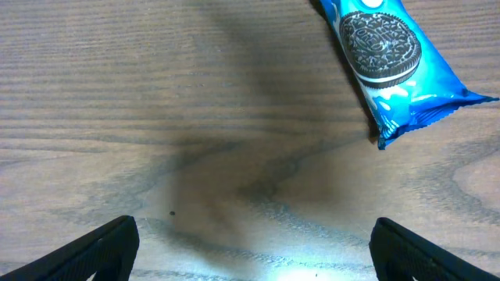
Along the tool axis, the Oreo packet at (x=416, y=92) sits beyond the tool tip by 6 centimetres.
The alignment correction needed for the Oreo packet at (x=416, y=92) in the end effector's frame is 8 centimetres to the right and 4 centimetres up.
